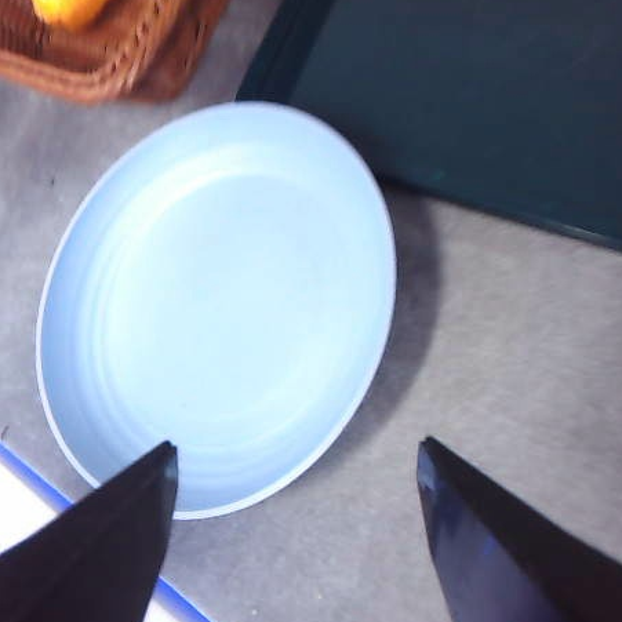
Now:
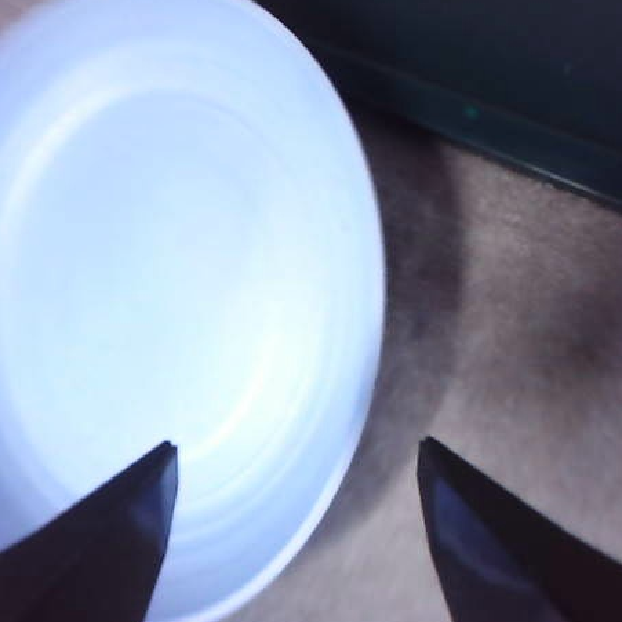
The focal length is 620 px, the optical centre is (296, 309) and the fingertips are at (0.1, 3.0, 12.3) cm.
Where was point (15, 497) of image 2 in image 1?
[118, 453]
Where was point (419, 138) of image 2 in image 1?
[410, 193]
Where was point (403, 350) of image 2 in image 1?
[404, 318]
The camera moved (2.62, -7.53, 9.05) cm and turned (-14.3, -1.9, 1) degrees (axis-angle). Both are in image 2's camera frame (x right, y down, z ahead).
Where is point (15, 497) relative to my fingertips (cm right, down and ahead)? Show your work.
Match in image 1: (118, 453)
Lens distortion: small
Without the rotation = (118, 453) rotated by (14.3, 1.9, -1) degrees = (146, 298)
Disparity in y = 298 - 497 = -199 px
Pixels from centre = 298 - 309 = -11 px
Depth = (focal length * move down - pixels from centre * move ahead) / disparity = (620 * (-7.53) - (-11) * 9.05) / (-199) = (-4668.6 - (-99.55)) / (-199) = -4569.05 / (-199) = 23.0 cm
Right of the camera = (x - centre x) * depth / focal length = (15 - 296) * 23.0 / 620 = -10.4 cm
Down from the camera = (y - centre y) * depth / focal length = (497 - 309) * 23.0 / 620 = 7.0 cm
Offset = (right, down, depth) - fingertips = (-10.4, 7.0, 23.0) - (0.1, 3.0, 12.3) = (-10.5, 4.0, 10.7) cm
Would the fingertips close on that exact spot? no
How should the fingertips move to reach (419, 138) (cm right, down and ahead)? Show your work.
Match in image 1: (410, 193)
Lens distortion: small
Without the rotation = (410, 193) rotated by (14.3, 1.9, -1) degrees = (438, 17)
Disparity in y = 17 - 138 = -121 px
Pixels from centre = 17 - 309 = -292 px
Depth = (focal length * move down - pixels from centre * move ahead) / disparity = (620 * (-7.53) - (-292) * 9.05) / (-121) = (-4668.6 - (-2642.6)) / (-121) = -2026 / (-121) = 16.7 cm
Right of the camera = (x - centre x) * depth / focal length = (419 - 296) * 16.7 / 620 = 3.3 cm
Down from the camera = (y - centre y) * depth / focal length = (138 - 309) * 16.7 / 620 = -4.6 cm
Offset = (right, down, depth) - fingertips = (3.3, -4.6, 16.7) - (0.1, 3.0, 12.3) = (3.2, -7.6, 4.4) cm
Would the fingertips close on that exact spot? no
